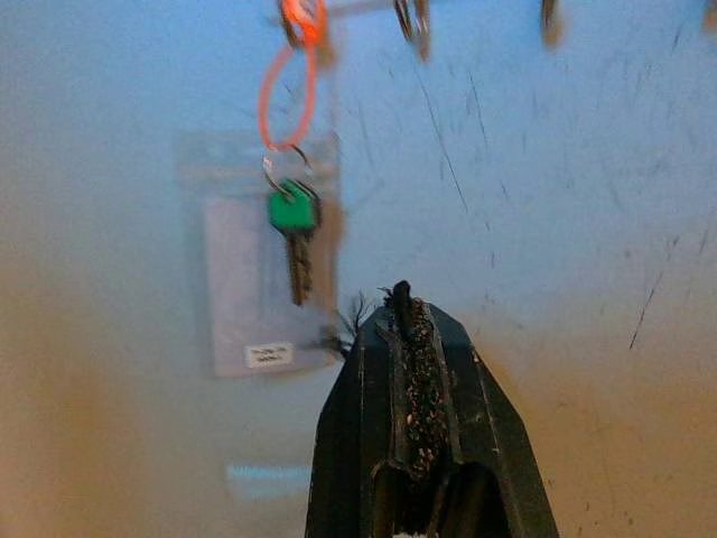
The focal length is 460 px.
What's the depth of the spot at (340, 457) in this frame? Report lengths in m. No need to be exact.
0.07 meters.

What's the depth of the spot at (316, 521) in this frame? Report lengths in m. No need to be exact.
0.06 meters.

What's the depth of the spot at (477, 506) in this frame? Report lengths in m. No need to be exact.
0.07 meters.

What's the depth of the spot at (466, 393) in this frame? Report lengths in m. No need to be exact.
0.08 meters.

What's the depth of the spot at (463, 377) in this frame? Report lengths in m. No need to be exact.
0.08 meters.

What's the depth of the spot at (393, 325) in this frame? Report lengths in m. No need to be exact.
0.10 meters.

